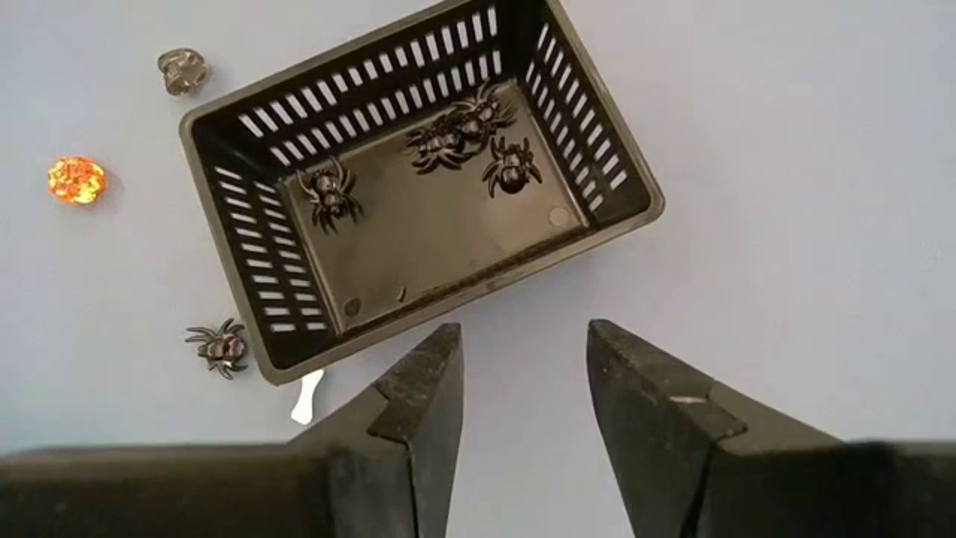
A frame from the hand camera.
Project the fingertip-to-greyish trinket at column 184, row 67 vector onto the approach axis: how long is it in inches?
6.5
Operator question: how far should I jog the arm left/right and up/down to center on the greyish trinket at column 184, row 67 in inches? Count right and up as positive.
[-6.2, +2.5]
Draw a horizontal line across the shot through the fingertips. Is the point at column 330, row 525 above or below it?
below
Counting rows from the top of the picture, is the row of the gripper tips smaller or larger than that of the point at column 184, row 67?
larger
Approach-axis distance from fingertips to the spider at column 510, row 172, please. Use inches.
5.3
